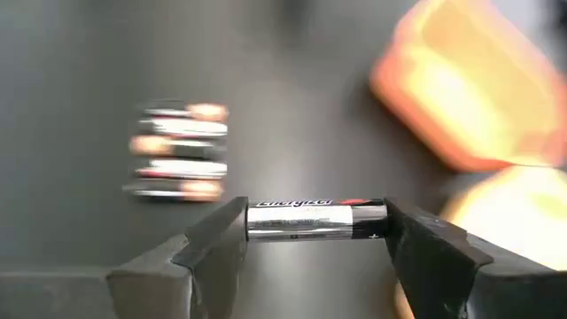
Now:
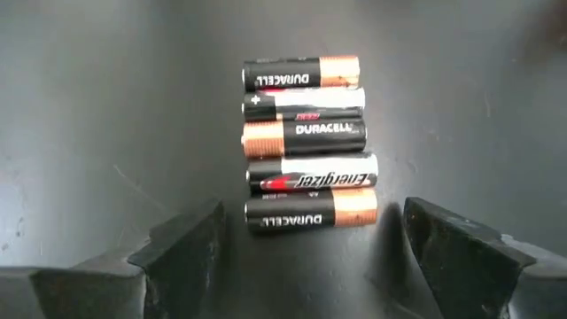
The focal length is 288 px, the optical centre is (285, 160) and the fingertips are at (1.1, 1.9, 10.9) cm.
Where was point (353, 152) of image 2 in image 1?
[208, 159]
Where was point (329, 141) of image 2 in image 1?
[194, 151]
